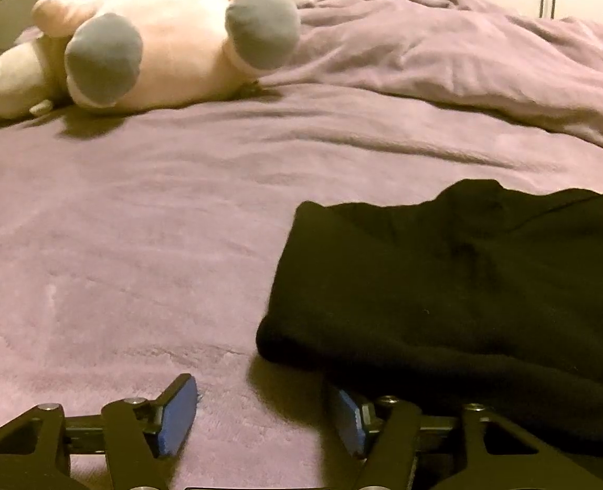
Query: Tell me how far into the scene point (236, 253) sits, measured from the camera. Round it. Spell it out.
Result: twenty-two centimetres
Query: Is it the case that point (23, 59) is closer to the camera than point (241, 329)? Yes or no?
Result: no
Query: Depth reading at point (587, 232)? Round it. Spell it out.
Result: twenty-three centimetres
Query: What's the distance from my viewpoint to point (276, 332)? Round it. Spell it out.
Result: fourteen centimetres
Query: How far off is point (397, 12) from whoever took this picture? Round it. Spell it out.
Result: fifty-seven centimetres
